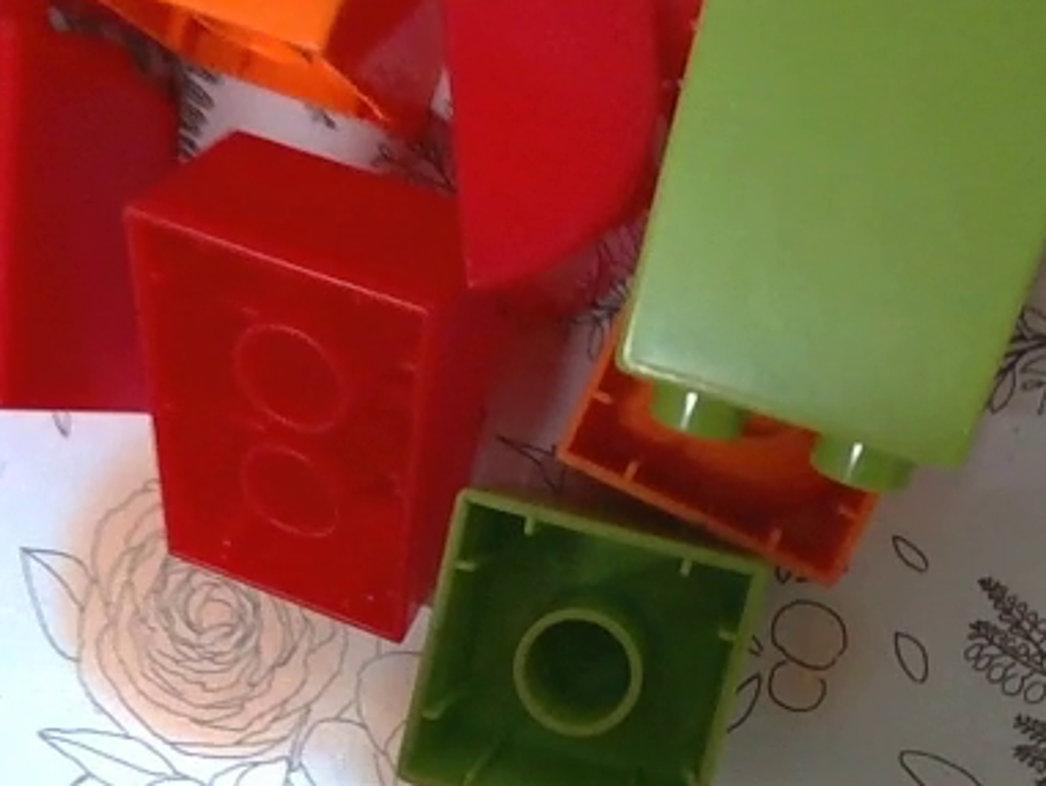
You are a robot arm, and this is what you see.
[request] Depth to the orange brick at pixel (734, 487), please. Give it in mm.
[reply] 111
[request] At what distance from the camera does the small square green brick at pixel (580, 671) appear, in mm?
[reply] 115
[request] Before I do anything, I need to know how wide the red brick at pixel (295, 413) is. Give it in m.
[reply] 0.036
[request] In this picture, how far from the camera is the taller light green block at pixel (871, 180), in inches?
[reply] 3.4
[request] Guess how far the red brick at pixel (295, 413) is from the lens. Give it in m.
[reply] 0.112
